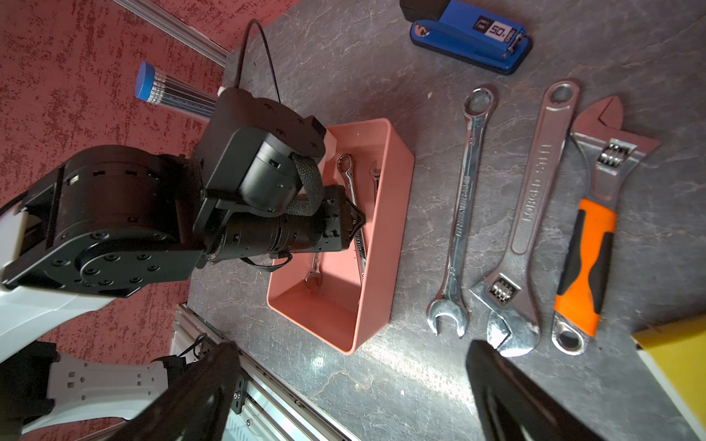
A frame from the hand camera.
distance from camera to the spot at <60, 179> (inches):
6.0
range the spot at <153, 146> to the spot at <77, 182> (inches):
26.1
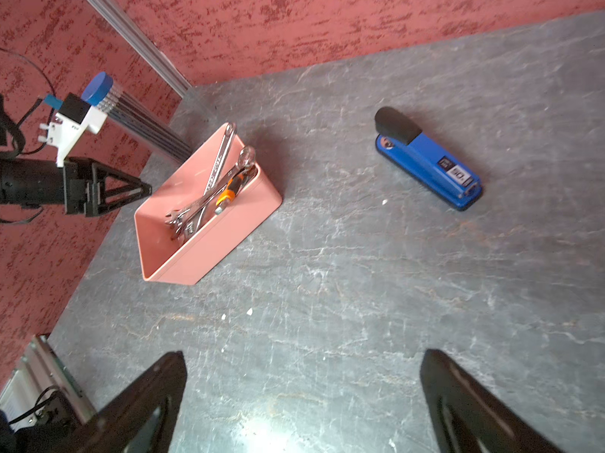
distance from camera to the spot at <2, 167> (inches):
11.8
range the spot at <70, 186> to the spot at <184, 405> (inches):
12.5
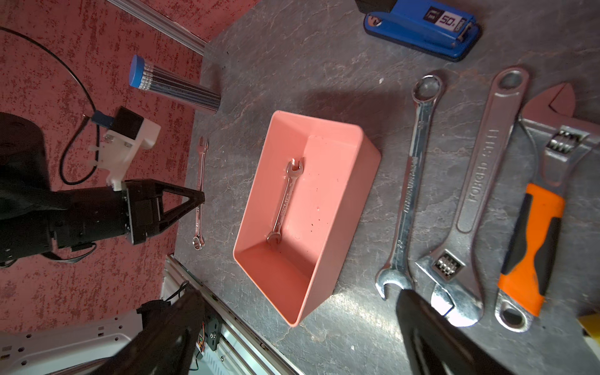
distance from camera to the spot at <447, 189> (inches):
9.3
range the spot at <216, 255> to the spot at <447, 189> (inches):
20.3
